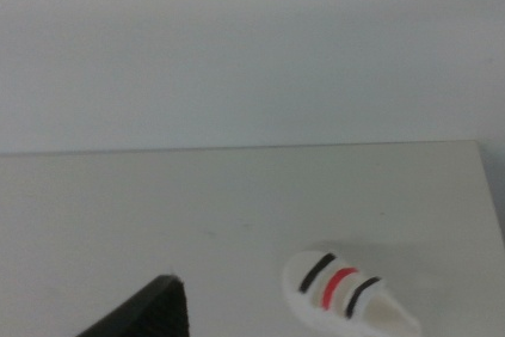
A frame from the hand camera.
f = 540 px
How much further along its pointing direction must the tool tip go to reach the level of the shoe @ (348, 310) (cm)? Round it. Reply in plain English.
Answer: Around 24 cm to go.
